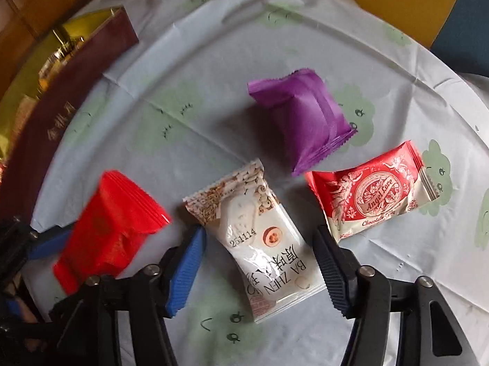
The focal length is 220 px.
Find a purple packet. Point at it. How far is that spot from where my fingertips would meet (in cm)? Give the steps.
Where the fingertips would meet: at (260, 231), depth ~ 12.9 cm
Purple packet: at (302, 117), depth ~ 11.3 cm
Ahead = object depth - fingertip depth = 11.3 - 12.9 = -1.6 cm
Right of the fingertips ~ 2.3 cm
Down from the fingertips ~ -6.7 cm
Distance = sqrt(ahead**2 + right**2 + down**2) = sqrt((-1.6)**2 + 2.3**2 + (-6.7)**2) = 7.3 cm
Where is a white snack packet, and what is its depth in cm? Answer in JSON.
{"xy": [260, 242], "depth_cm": 10.5}
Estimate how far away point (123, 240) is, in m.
0.10
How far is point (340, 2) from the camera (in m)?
0.20
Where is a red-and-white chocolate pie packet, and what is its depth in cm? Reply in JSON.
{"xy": [371, 197], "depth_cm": 11.2}
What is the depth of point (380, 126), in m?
0.14
